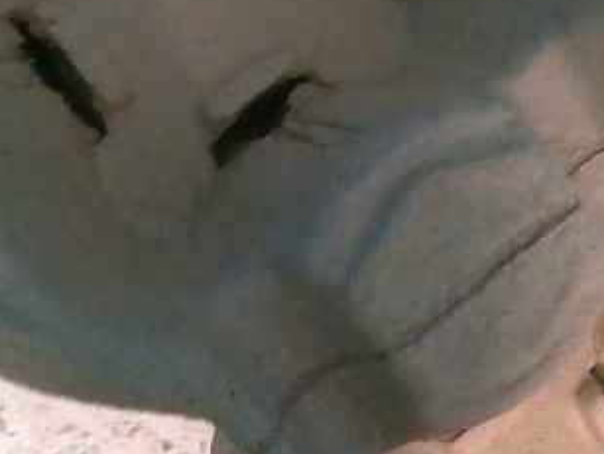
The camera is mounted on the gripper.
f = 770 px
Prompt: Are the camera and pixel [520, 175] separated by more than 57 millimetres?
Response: yes

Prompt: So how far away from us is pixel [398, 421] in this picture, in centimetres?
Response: Close to 9.1 centimetres.

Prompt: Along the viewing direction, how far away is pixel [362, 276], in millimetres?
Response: Somewhere near 90 millimetres.

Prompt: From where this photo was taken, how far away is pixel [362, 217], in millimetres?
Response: Around 93 millimetres.

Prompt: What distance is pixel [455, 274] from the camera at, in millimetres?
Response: 92 millimetres or so.

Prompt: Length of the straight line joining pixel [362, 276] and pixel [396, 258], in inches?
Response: I'd say 0.2 inches.

